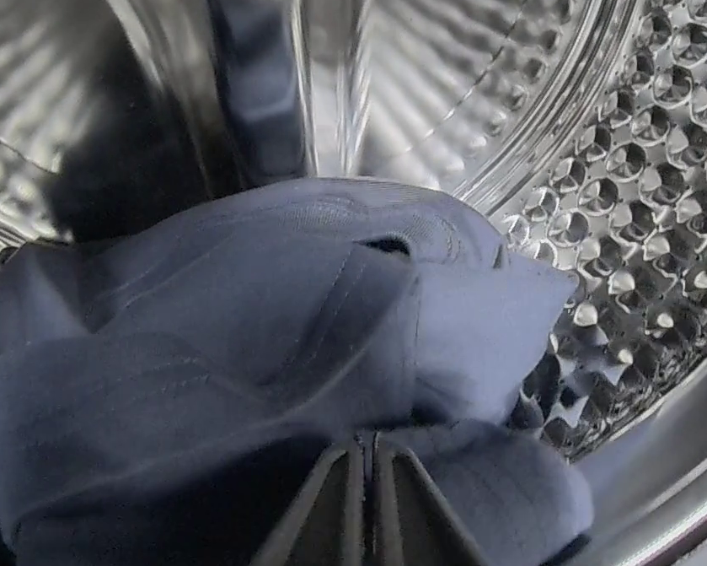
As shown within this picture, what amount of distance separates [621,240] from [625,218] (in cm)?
1.4

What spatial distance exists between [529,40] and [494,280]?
199 millimetres

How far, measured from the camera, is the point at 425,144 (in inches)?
10.46

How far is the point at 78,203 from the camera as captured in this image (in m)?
0.245

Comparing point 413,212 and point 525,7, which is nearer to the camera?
point 413,212

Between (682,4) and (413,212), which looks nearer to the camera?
(413,212)

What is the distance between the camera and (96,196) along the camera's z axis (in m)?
0.245

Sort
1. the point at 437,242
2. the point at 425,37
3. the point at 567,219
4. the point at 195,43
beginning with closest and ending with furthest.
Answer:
the point at 437,242
the point at 195,43
the point at 425,37
the point at 567,219

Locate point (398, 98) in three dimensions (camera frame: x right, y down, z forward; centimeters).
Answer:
(2.5, -10.4, 23.2)

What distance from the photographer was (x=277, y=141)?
22.0cm

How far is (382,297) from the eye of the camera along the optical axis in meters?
0.113

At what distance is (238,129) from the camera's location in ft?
0.694

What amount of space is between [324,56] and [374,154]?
0.072m

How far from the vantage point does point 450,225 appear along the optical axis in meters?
0.153

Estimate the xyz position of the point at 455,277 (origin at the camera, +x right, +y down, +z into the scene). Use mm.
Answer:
(34, -1, 144)

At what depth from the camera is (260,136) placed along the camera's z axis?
216mm

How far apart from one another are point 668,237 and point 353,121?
0.185 metres
